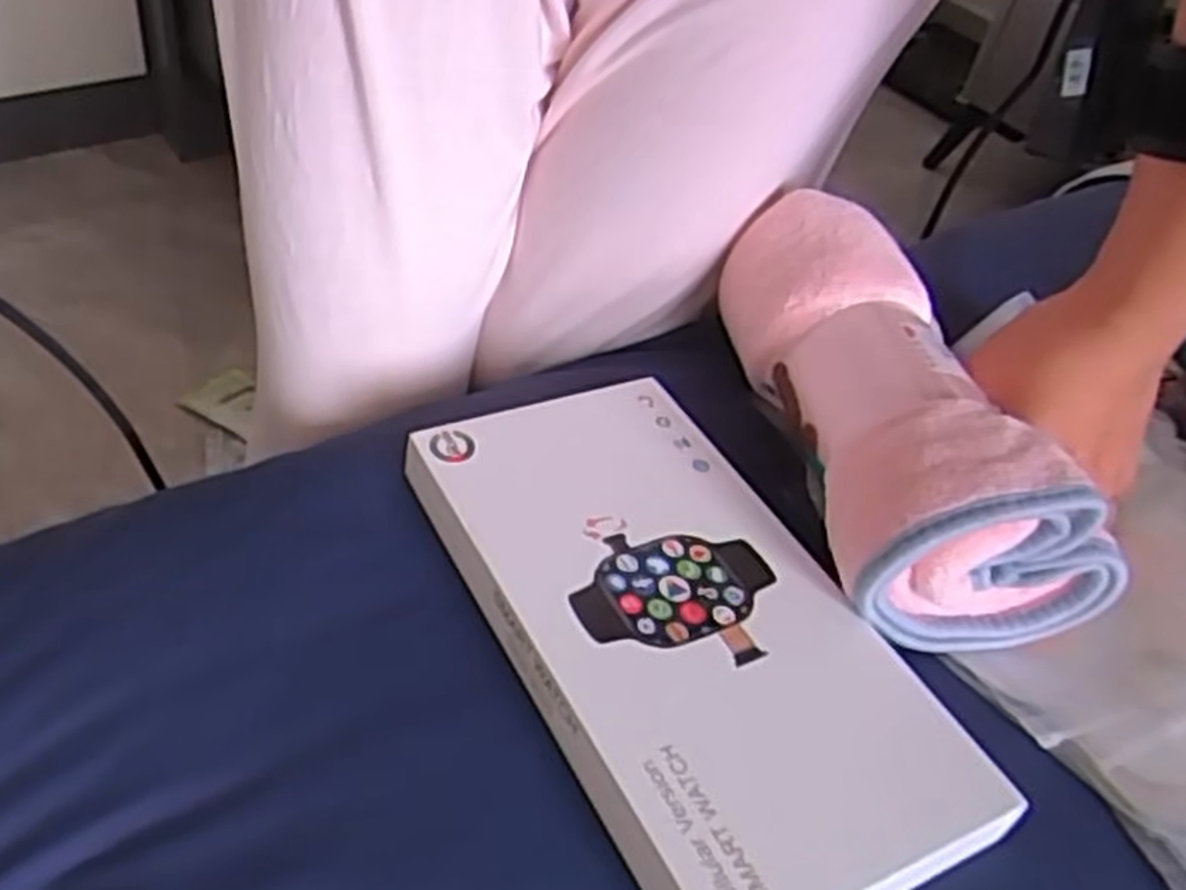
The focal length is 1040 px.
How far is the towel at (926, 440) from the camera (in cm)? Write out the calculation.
Edges: (734, 240), (1057, 635)
True span ≈ 19.5 cm
Span in the image = sqrt((1057 - 734)^2 + (635 - 240)^2) = 510 px
Distance from the camera = focal length * true span / span in the image = 1040 * 19.5 / 510 = 39.8 cm
